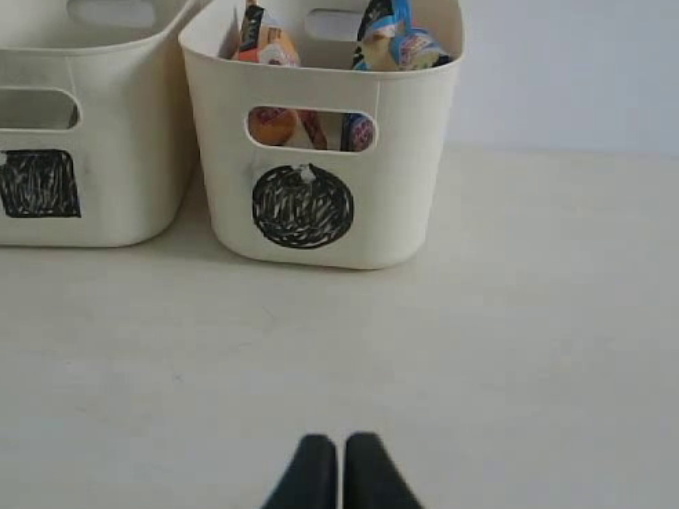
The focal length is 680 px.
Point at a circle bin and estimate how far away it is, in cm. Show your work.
Pixel: (323, 177)
Edges: (199, 133), (443, 133)
Apparent size = 443 − 199 = 244 px
Real size ≈ 15.5 cm
Depth = focal length × real size / apparent size = 680 × 15.5 / 244 = 43.2 cm
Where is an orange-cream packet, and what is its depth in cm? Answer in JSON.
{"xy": [265, 39], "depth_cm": 49.0}
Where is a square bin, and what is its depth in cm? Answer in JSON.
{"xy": [39, 149], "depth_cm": 41.9}
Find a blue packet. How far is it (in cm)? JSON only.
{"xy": [394, 32], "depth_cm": 49.3}
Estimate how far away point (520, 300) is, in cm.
45.6
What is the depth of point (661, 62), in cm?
59.9
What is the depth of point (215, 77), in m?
0.400
